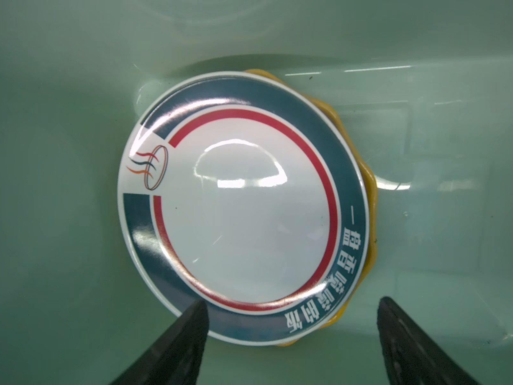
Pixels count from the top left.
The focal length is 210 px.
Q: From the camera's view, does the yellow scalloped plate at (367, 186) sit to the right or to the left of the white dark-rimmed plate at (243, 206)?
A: right
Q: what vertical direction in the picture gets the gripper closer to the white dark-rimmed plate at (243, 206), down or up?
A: up
